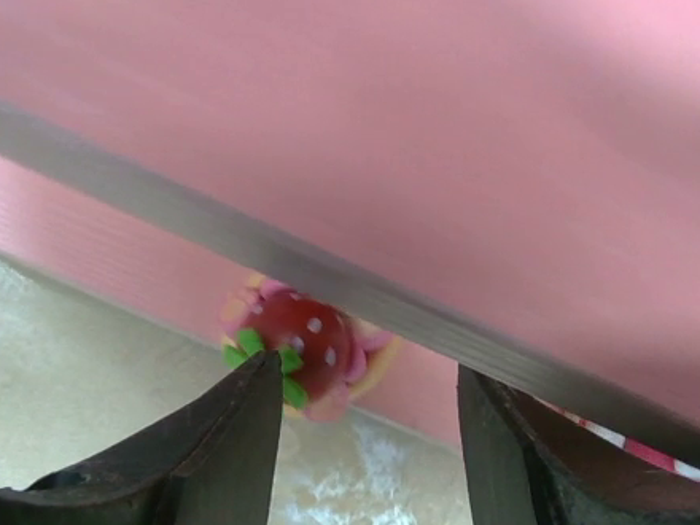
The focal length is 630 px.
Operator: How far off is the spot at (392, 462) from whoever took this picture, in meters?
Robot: around 0.237m
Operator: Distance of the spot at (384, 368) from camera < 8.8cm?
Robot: no
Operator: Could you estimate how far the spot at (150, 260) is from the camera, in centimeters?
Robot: around 21.0cm
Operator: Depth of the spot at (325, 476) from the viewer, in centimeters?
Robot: around 23.2cm
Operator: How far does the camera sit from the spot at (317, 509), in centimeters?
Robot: around 22.9cm
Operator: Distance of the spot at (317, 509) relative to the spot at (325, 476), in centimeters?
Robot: around 1.2cm
